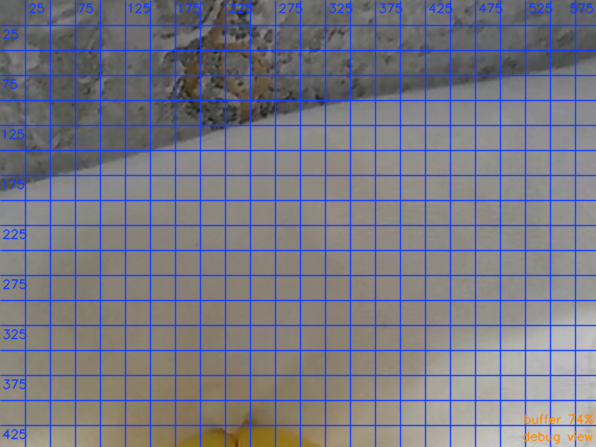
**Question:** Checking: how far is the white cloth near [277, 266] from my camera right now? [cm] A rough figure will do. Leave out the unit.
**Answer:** 8

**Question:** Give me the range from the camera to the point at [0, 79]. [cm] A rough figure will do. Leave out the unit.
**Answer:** 7

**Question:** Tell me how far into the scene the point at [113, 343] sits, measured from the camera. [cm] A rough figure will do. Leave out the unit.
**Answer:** 8

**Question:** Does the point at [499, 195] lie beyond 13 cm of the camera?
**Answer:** no

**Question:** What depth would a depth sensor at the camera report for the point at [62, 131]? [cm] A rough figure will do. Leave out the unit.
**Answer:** 7

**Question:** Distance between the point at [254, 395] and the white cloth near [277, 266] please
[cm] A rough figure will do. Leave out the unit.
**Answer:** 2

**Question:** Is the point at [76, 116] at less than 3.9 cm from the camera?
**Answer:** no

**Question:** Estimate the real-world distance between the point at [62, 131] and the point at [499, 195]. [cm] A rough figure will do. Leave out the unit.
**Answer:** 5

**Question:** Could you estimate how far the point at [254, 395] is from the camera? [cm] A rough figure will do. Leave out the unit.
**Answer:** 8

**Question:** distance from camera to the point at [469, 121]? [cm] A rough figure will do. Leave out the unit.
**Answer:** 8

